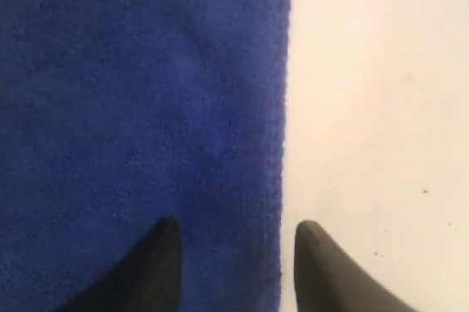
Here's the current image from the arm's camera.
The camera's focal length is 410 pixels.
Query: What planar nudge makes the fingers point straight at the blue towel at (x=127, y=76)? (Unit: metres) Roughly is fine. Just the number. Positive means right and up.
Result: -0.03, +0.05
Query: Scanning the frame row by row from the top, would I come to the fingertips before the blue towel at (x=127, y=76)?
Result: no
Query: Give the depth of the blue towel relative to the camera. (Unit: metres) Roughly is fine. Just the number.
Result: 0.12
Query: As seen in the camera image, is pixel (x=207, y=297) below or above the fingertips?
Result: below
